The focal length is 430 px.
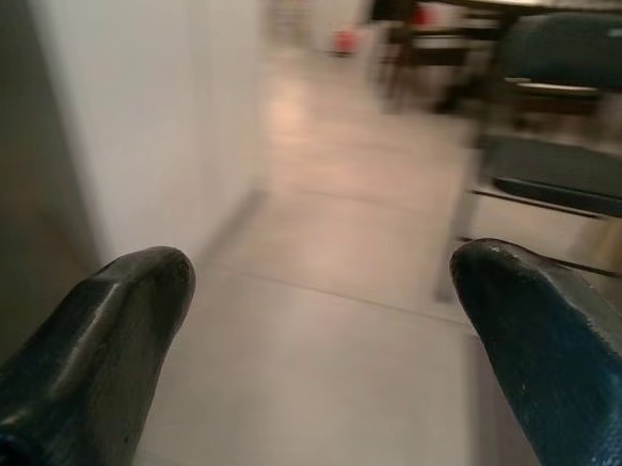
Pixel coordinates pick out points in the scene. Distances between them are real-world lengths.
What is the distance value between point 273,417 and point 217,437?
0.115 m

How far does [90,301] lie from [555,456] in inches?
3.18

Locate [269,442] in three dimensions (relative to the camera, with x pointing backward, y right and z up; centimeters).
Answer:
(-83.6, -8.0, -40.5)

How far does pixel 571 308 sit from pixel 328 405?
0.892 metres

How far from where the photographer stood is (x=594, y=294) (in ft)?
0.236

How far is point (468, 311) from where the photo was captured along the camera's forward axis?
98 millimetres

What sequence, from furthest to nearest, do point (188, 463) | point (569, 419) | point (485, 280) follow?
1. point (188, 463)
2. point (485, 280)
3. point (569, 419)

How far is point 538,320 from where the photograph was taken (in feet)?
0.241

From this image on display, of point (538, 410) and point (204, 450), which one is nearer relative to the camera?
point (538, 410)

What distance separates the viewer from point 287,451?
825mm

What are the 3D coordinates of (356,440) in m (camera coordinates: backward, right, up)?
(-0.841, 0.090, -0.406)

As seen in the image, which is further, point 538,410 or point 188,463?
point 188,463

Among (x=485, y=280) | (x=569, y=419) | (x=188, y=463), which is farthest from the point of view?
(x=188, y=463)

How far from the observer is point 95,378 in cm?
6.1

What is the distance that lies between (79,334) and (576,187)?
1.093 m

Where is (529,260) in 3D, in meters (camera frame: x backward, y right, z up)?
(-0.083, 0.043, -0.005)

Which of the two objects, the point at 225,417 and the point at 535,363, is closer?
the point at 535,363

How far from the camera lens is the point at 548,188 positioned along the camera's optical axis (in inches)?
37.55

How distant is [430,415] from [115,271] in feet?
3.031

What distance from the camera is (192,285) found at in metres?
0.108

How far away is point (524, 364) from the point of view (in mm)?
76

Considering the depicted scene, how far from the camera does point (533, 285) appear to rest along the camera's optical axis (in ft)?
0.252

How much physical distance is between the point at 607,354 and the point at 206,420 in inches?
35.98
